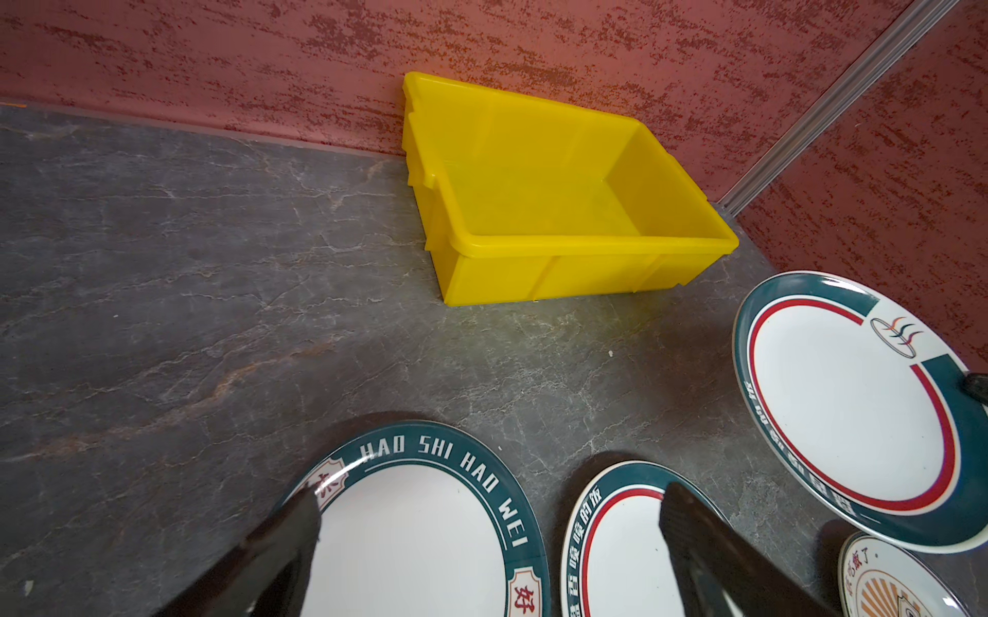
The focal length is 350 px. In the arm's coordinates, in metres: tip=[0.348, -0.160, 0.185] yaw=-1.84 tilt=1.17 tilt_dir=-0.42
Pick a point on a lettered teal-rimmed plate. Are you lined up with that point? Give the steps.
Lettered teal-rimmed plate: pixel (417, 533)
Where the gripper would land if it went straight down: (404, 561)
Error right in the picture ≈ 0.005 m
Error up in the picture ≈ 0.014 m
Picture right, in the arm's axes = (cos(yaw), sin(yaw)) = (cos(-1.84), sin(-1.84)) = (-0.266, -0.964)
Picture up, in the arm's axes = (-sin(yaw), cos(yaw)) = (0.964, -0.266)
Move = error right × picture right + error up × picture up = 0.005 × (-0.266, -0.964) + 0.014 × (0.964, -0.266) = (0.012, -0.009) m
Goal = tip + move = (0.348, -0.160) + (0.012, -0.009) = (0.360, -0.169) m
Distance to move = √(0.012² + (-0.009)²) = 0.015 m
Lined up (within 0.02 m)? 0.015 < 0.02, so yes
